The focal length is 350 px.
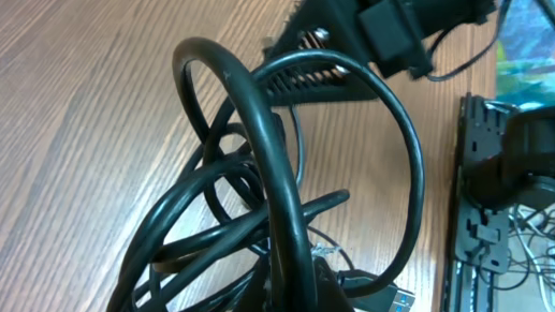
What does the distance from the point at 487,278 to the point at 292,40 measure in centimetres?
38.1

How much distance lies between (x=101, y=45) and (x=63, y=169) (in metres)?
0.167

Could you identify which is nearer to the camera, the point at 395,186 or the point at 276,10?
the point at 395,186

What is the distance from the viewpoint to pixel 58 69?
0.433 m

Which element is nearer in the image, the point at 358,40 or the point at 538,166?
the point at 358,40

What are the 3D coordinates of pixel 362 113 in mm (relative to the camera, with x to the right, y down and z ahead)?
(117, -59, 474)

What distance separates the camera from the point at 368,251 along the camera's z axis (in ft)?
1.332

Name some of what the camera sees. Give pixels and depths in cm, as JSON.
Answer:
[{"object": "black rail", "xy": [467, 276], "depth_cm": 39.3}]

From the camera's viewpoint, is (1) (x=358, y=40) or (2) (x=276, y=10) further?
(2) (x=276, y=10)

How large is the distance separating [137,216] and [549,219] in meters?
1.589

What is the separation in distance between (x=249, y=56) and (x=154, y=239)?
0.403m

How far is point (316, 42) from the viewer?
185mm

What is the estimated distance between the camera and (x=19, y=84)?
1.378 ft

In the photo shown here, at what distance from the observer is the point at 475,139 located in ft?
1.498

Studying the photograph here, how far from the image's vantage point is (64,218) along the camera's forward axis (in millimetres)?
375

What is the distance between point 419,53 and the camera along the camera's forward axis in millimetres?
166

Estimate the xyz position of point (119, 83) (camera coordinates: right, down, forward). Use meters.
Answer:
(-0.192, -0.090, 0.438)

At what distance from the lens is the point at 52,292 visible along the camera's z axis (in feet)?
1.149
